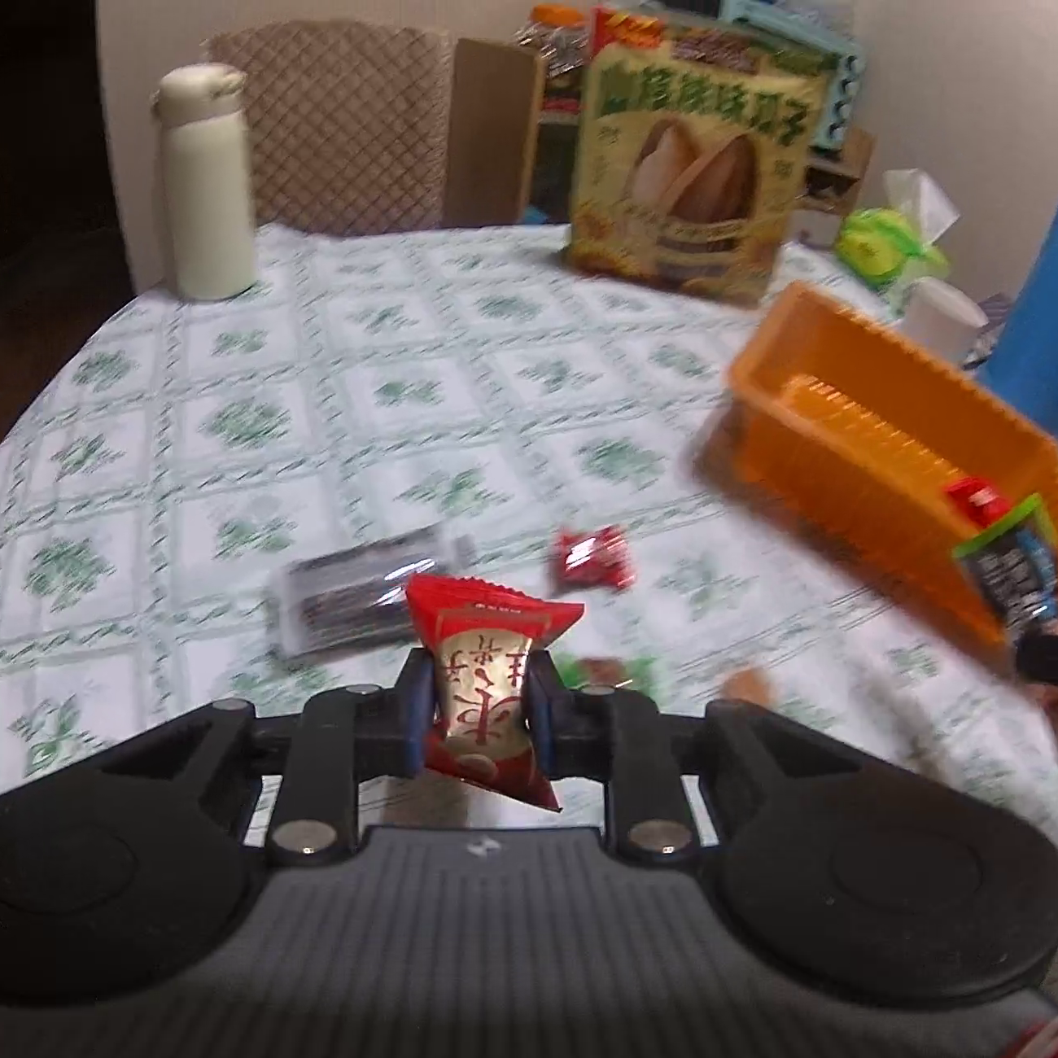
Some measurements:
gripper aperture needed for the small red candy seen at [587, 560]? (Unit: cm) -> 2.5 cm
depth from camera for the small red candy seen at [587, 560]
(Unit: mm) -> The camera is 268 mm from the small red candy seen at [587, 560].
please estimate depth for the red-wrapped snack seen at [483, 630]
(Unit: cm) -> It's about 14.8 cm away.
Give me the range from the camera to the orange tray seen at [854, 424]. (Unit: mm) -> The orange tray seen at [854, 424] sits about 396 mm away.
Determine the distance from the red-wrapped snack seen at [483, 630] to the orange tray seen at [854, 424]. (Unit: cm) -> About 38.8 cm, straight-line.
